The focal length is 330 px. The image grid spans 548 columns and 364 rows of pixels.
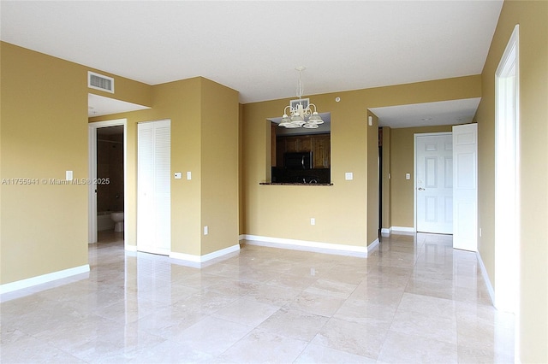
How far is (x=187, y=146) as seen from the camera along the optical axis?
15.2 feet

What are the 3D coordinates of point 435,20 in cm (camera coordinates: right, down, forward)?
(143, -144, 288)

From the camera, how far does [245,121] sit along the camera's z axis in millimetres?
6160

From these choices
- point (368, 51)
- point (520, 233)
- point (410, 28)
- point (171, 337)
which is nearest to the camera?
point (520, 233)

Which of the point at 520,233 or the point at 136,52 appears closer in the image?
the point at 520,233

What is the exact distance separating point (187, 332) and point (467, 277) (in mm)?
3335

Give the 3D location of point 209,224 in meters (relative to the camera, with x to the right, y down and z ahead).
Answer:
(-0.93, 0.61, 4.70)

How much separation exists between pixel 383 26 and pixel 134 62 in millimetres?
2876

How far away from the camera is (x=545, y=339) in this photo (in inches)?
61.2

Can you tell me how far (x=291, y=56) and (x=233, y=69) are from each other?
87 cm

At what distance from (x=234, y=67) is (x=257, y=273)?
2.62 metres

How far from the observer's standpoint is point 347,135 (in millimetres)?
5246

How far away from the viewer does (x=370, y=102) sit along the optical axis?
5.04m

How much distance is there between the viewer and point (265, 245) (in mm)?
5734

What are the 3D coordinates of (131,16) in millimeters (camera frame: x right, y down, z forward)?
(-1238, -1438, 2822)

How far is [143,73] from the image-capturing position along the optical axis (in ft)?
14.5

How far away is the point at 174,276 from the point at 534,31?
394 centimetres

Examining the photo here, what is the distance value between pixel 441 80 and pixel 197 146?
3.57 metres

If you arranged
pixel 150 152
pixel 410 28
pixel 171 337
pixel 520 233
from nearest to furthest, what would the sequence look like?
pixel 520 233, pixel 171 337, pixel 410 28, pixel 150 152

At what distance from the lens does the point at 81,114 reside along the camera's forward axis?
13.2 feet

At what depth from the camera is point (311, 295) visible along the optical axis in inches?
131

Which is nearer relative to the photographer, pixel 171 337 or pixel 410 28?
pixel 171 337

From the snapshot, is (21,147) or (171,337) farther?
(21,147)
